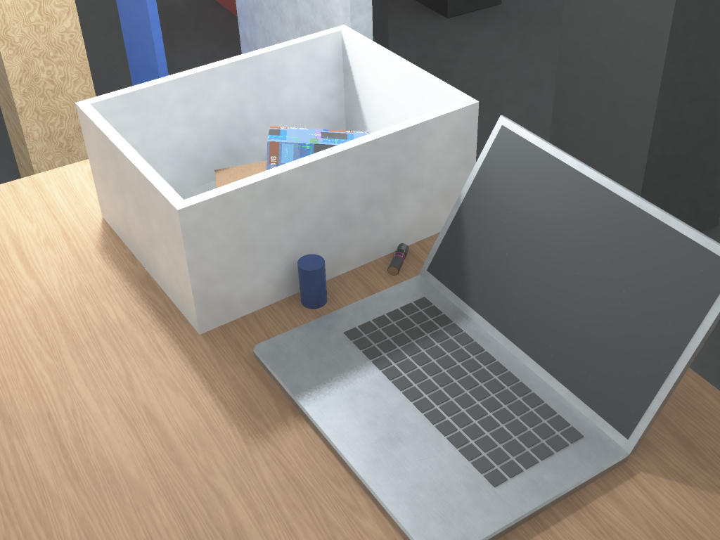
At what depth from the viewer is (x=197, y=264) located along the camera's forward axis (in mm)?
1006

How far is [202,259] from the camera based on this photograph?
1007mm

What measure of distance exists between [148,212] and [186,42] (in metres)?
3.109

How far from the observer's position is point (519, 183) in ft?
3.355

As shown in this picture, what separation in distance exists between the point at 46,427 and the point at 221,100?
51.6 cm

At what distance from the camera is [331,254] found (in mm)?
1115

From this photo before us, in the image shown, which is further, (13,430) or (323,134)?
(323,134)

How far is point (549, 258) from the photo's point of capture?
3.217 ft

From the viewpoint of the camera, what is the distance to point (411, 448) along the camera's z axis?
0.897 m

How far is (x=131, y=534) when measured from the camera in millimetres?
841

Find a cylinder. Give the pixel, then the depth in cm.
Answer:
(312, 281), 106.5 cm

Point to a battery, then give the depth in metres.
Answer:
(398, 259), 1.138 metres

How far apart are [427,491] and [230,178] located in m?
0.547

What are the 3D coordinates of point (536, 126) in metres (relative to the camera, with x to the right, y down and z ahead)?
(0.626, -0.511, 3.303)

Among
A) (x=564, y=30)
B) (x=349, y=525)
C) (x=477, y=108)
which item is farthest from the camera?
(x=564, y=30)

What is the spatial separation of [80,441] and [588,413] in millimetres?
508

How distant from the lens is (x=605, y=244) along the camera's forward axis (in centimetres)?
93.4

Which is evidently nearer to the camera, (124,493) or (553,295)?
(124,493)

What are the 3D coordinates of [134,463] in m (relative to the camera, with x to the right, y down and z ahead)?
(-0.220, 0.189, 0.909)
